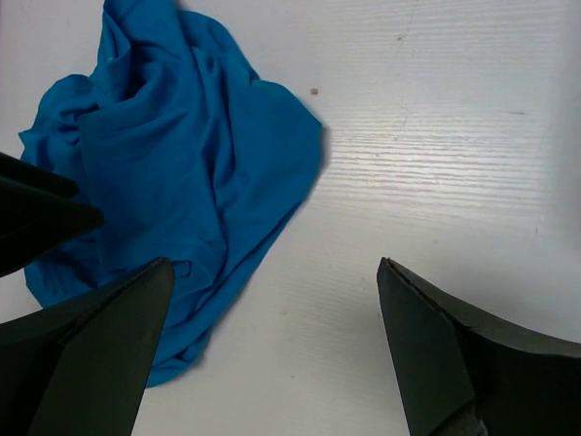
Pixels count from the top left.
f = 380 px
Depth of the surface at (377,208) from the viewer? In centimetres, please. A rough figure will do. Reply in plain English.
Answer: The distance between the lens and the surface at (377,208) is 28 centimetres.
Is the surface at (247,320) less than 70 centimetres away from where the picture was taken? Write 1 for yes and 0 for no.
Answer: 1
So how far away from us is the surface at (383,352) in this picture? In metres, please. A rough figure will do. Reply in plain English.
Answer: The distance from the camera to the surface at (383,352) is 0.28 metres.
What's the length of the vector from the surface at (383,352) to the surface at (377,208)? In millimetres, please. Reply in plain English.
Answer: The real-world distance between the surface at (383,352) and the surface at (377,208) is approximately 107 millimetres.
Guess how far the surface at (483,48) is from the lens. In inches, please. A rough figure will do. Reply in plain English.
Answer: Looking through the camera, the surface at (483,48) is about 10 inches away.
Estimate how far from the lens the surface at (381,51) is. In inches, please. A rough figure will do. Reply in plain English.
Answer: From where the picture was taken, the surface at (381,51) is about 11 inches away.
